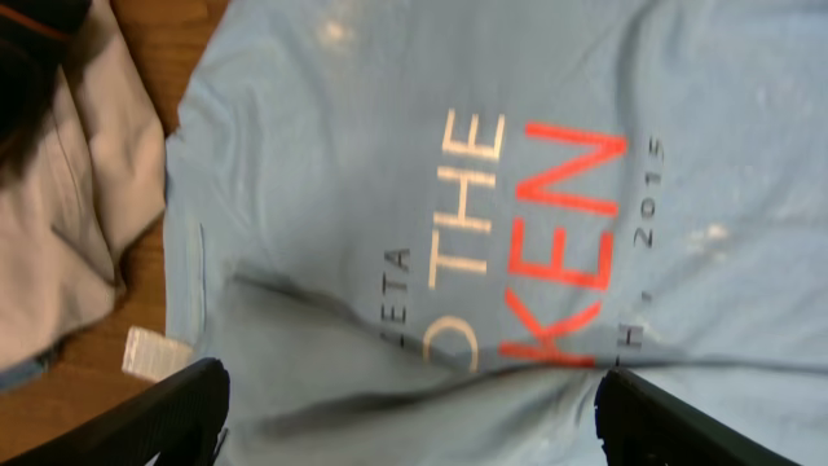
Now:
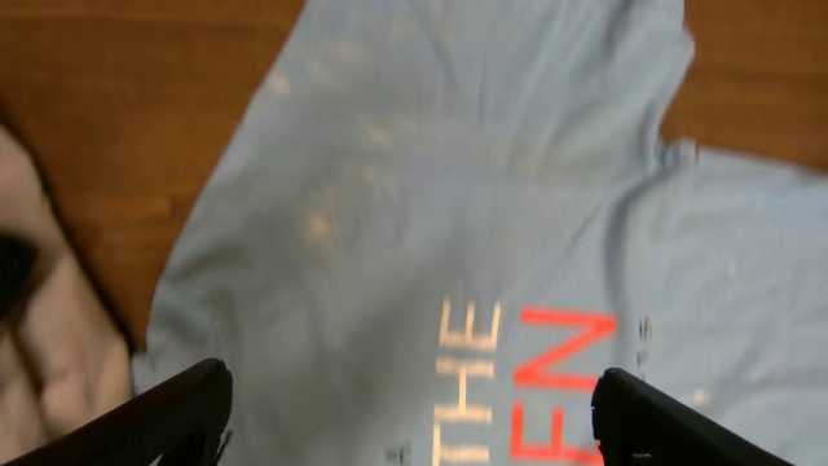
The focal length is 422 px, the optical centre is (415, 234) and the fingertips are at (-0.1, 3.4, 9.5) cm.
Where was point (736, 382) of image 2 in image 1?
[759, 219]
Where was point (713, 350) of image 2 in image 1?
[733, 182]
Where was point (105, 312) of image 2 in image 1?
[146, 92]
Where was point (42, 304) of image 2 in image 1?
[95, 73]
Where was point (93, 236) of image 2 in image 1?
[142, 34]
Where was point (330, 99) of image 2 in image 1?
out of view
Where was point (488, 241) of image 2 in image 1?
[495, 55]
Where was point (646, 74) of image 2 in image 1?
out of view
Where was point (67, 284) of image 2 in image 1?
[116, 58]
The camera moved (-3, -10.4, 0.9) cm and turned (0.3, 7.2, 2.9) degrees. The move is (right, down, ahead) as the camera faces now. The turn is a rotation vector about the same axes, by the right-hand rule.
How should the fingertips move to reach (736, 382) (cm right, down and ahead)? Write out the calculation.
In image 1: (759, 219)
Lens distortion: small
Corrected for the turn = (759, 219) rotated by (-0.3, -7.2, -2.9) degrees = (677, 208)
Disparity in y = 208 - 382 = -174 px
Pixels from centre = 208 - 234 = -26 px
Depth = (focal length * move down - pixels from centre * move ahead) / disparity = (422 * (-10.4) - (-26) * 0.9) / (-174) = (-4388.8 - (-23.4)) / (-174) = -4365.4 / (-174) = 25.1 cm
Right of the camera ≈ 19.4 cm
Down from the camera ≈ 8.9 cm
Offset = (right, down, depth) - fingertips = (19.4, 8.9, 25.1) - (-0.1, 3.4, 9.5) = (19.5, 5.5, 15.6) cm
Between the fingers? no
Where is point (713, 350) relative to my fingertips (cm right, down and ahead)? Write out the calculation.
In image 1: (733, 182)
Lens distortion: small
Corrected for the turn = (733, 182) rotated by (-0.3, -7.2, -2.9) degrees = (654, 175)
Disparity in y = 175 - 350 = -175 px
Pixels from centre = 175 - 234 = -59 px
Depth = (focal length * move down - pixels from centre * move ahead) / disparity = (422 * (-10.4) - (-59) * 0.9) / (-175) = (-4388.8 - (-53.1)) / (-175) = -4335.7 / (-175) = 24.8 cm
Right of the camera ≈ 17.8 cm
Down from the camera ≈ 6.9 cm
Offset = (right, down, depth) - fingertips = (17.8, 6.9, 24.8) - (-0.1, 3.4, 9.5) = (17.9, 3.5, 15.3) cm
Between the fingers? no
